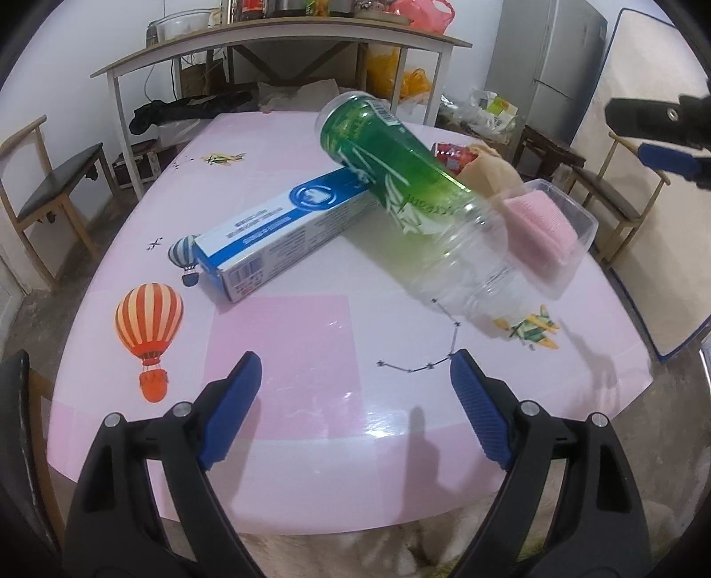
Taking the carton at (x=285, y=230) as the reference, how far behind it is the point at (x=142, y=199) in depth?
Roughly 73mm.
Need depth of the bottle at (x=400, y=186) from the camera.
179mm or so.
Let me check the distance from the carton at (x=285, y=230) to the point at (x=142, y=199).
The distance is about 239mm.
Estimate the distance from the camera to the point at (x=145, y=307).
Depth: 158mm.
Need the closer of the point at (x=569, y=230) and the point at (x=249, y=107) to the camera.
It's the point at (x=569, y=230).
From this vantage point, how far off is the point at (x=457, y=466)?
119mm, roughly.
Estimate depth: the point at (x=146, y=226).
I'd say 217mm.
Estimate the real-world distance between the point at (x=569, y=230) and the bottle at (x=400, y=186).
They're about 217mm apart.
